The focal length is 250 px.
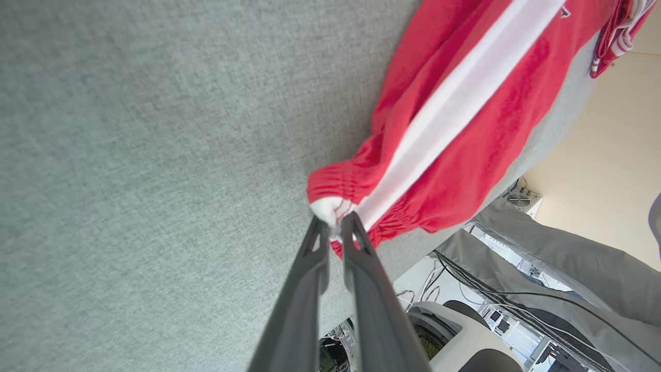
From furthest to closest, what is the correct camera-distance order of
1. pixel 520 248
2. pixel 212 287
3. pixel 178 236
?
pixel 520 248 → pixel 212 287 → pixel 178 236

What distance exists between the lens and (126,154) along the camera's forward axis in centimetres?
9.3

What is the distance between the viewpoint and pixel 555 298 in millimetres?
571

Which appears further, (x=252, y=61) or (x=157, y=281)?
(x=157, y=281)

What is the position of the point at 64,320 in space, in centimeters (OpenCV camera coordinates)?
(-11.9, 6.3, 10.7)

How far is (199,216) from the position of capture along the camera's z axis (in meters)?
0.117

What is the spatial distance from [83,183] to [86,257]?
0.111ft

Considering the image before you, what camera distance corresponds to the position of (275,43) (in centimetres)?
10.1

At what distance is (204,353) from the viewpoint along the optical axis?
164mm

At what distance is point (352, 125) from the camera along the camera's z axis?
13.6cm

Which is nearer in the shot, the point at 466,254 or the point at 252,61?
the point at 252,61

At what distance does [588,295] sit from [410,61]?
2.425 ft

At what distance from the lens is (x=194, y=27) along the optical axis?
8.6cm

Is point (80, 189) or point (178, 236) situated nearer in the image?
point (80, 189)

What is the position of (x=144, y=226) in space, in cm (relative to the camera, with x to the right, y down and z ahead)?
(-7.8, 2.0, 10.7)

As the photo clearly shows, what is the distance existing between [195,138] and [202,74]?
0.025 metres

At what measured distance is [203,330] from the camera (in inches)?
6.01

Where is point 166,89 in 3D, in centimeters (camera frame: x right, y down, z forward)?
(-5.8, -3.3, 9.0)

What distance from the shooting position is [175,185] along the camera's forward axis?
10.6 cm

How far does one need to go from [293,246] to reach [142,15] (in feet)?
0.418

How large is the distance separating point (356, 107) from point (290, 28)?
49 millimetres

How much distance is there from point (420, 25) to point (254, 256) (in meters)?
0.152

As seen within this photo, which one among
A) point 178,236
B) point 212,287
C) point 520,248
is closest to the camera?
point 178,236
